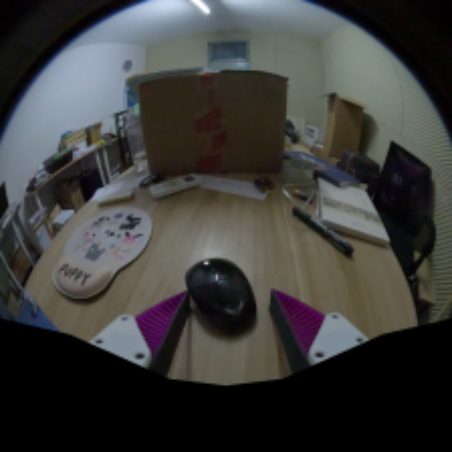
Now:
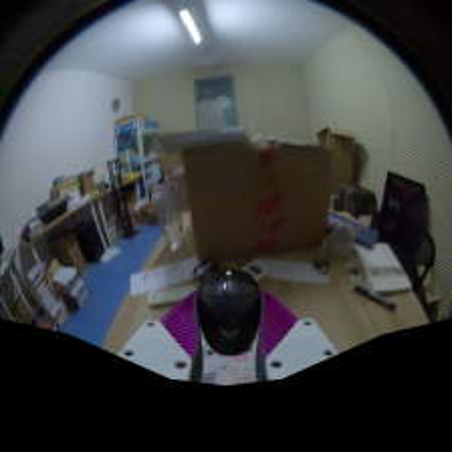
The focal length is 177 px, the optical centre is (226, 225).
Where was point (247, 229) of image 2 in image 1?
[189, 143]
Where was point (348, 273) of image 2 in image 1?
[294, 198]
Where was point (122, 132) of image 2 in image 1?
[132, 88]
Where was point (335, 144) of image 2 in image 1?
[343, 109]
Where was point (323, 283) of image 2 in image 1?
[255, 199]
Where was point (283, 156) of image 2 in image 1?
[223, 79]
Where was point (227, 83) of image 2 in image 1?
[242, 46]
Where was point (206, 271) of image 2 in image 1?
[150, 181]
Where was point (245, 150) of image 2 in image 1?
[186, 77]
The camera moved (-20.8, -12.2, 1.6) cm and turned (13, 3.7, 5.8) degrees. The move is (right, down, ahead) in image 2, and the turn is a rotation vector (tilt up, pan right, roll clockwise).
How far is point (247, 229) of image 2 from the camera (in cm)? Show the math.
Match in image 1: (189, 143)
Lens distortion: too large to triangulate
Estimated depth ≈ 47.1 cm
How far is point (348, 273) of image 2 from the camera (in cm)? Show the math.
Match in image 1: (294, 198)
Lens distortion: too large to triangulate
Estimated depth ≈ 39.2 cm
